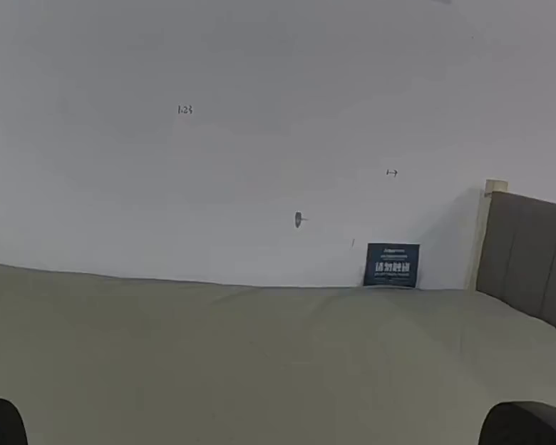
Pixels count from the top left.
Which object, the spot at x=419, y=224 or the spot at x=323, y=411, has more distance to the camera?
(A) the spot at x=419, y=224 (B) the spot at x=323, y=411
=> A
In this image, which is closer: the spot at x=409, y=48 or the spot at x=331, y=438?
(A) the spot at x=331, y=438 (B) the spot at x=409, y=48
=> A
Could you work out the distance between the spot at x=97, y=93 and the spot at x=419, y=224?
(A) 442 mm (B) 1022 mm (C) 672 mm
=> B
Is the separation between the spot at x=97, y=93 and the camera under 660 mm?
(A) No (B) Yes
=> A
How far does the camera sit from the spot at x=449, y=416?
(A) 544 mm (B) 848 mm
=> A
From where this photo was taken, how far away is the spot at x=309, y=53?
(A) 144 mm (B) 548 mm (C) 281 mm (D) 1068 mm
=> D
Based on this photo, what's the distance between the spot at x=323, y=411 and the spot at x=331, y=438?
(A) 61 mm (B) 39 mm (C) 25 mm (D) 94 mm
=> A
